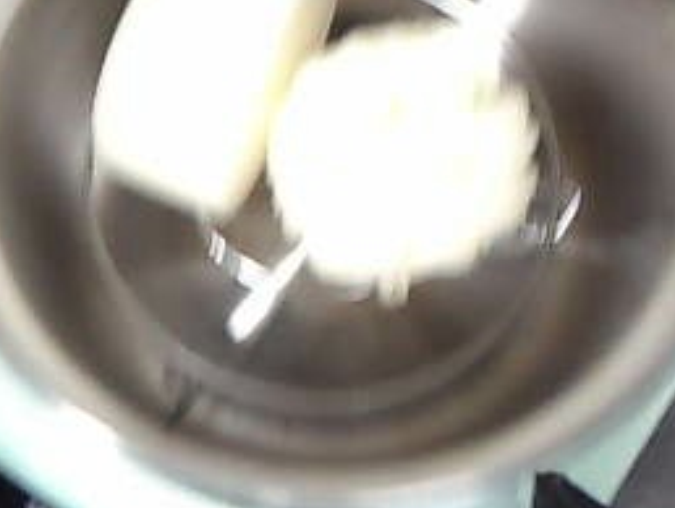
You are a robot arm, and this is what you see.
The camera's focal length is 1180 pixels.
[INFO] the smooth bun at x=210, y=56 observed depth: 23.4 cm
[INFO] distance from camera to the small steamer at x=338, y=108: 23.0 cm
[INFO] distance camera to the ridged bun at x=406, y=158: 22.8 cm
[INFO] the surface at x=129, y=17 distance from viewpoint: 23.6 cm
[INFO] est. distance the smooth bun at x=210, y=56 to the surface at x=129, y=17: 1.9 cm
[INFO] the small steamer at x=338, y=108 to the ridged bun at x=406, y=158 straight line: 1.6 cm
